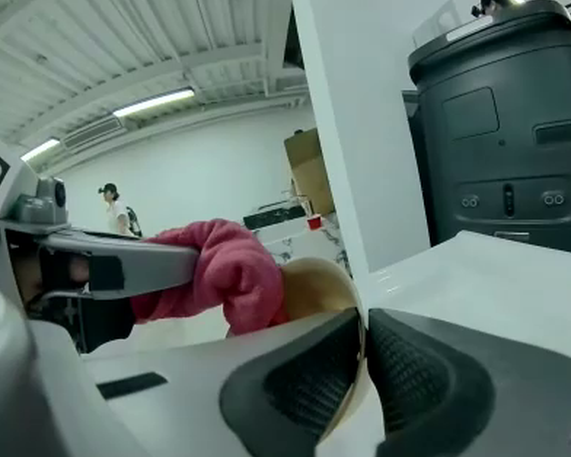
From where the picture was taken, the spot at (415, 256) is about 41.5 cm away.
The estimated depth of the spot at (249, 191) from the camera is 435.1 cm.
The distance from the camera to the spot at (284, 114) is 408.4 cm.
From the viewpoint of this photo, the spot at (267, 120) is 410.5 cm away.
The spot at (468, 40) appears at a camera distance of 30.2 cm.
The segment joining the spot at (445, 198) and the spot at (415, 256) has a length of 32.0 cm.
